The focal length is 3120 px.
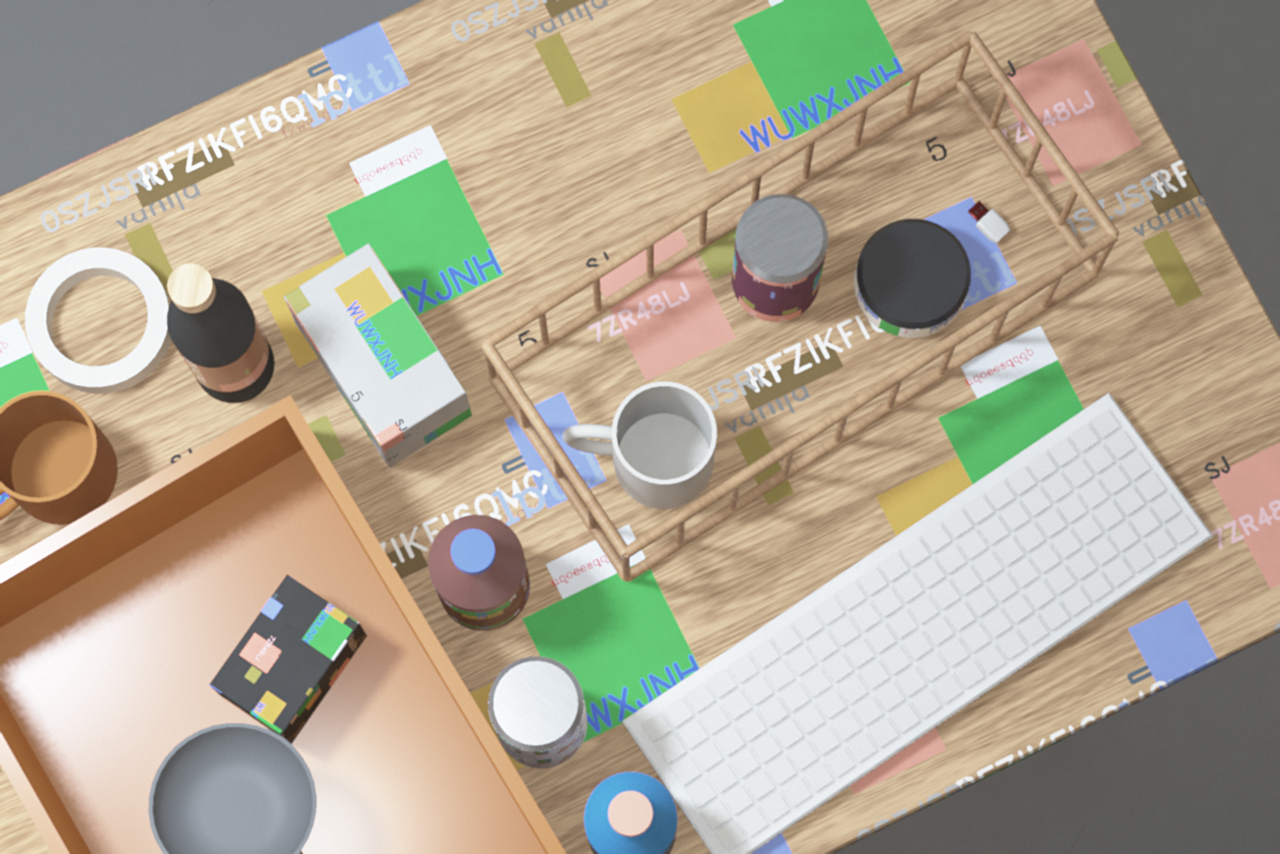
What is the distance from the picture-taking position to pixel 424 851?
224.7 centimetres

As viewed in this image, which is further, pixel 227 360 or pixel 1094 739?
pixel 1094 739

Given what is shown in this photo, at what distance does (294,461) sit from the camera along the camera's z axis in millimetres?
2308

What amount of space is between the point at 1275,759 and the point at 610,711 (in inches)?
35.56

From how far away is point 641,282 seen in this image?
7.641 ft

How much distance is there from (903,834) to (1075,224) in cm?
77.8

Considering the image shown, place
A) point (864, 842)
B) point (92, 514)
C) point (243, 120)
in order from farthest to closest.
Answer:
point (864, 842) → point (243, 120) → point (92, 514)

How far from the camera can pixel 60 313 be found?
2.34 m

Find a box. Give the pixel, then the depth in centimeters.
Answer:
[379,355], 224.5 centimeters

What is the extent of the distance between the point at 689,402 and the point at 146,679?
1.458 ft

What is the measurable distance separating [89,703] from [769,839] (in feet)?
1.65

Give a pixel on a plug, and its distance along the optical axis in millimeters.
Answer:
(989, 222), 2337 millimeters

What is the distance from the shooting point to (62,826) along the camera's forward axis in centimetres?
217.8

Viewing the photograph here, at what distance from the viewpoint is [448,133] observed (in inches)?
93.08

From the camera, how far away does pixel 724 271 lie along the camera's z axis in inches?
92.15

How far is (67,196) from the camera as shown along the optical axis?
2.35 m

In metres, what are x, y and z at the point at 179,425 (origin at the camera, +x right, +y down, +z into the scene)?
(-0.342, -0.001, 2.317)

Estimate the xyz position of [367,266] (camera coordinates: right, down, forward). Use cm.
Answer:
(-19.7, -11.6, 225.9)

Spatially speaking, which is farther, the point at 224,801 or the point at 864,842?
the point at 864,842
